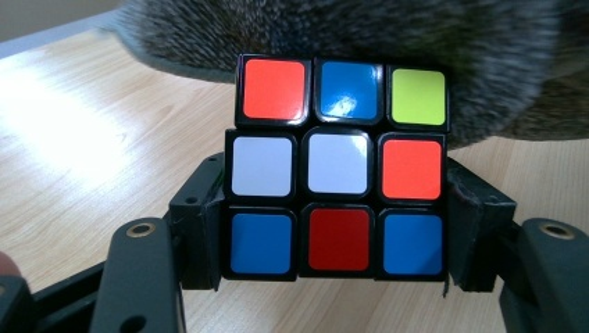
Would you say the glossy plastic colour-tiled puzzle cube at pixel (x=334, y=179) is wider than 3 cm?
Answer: Yep.
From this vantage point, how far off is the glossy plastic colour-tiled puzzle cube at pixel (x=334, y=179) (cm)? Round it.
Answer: 8
